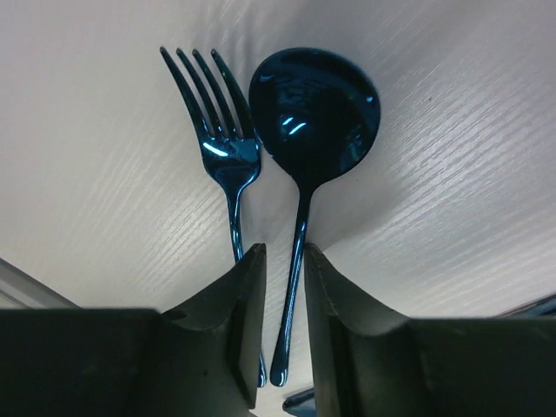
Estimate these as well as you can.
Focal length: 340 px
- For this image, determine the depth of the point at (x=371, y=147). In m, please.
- 0.114 metres from the camera.
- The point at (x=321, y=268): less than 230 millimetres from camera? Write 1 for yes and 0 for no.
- 1
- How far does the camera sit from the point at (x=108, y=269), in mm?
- Its depth is about 193 millimetres.
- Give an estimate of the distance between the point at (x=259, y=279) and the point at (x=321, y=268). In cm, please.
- The distance is about 2.1 centimetres.
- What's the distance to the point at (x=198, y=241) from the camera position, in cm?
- It's roughly 16.2 centimetres from the lens.
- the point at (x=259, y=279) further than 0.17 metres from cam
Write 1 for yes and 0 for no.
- 0
